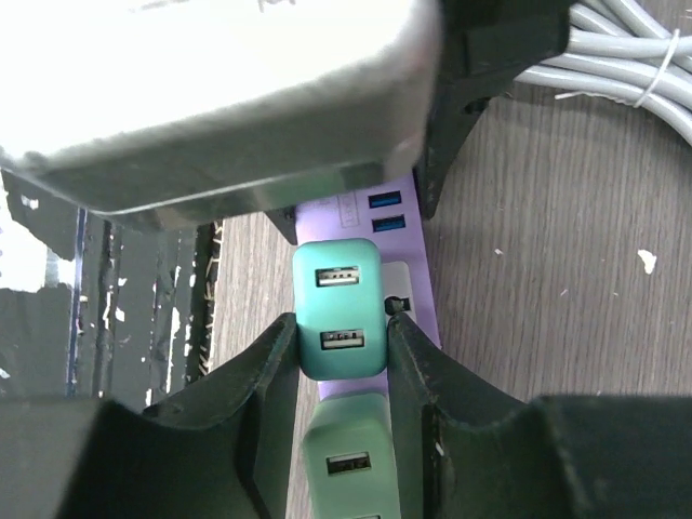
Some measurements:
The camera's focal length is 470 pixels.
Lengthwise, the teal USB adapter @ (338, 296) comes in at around 4.0cm.
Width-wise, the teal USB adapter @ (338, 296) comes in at 2.5cm.
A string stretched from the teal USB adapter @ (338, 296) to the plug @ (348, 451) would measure 4.5cm.
